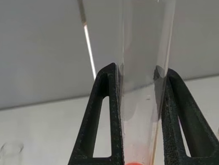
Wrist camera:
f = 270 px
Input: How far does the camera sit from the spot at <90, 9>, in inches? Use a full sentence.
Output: The z-distance from the camera to the spot at <90, 9> is 13.7 inches.
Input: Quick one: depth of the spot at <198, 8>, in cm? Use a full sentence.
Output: In camera coordinates, the spot at <198, 8> has a depth of 37.0 centimetres.
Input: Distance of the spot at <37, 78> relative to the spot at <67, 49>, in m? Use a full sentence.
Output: The 3D distance between the spot at <67, 49> and the spot at <37, 78> comes to 0.077 metres.
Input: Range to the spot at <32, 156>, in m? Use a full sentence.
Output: The estimated depth of the spot at <32, 156> from the camera is 0.418 metres.
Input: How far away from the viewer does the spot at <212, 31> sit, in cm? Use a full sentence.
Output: From where the picture was taken, the spot at <212, 31> is about 40.5 centimetres away.
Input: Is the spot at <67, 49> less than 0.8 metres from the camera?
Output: Yes
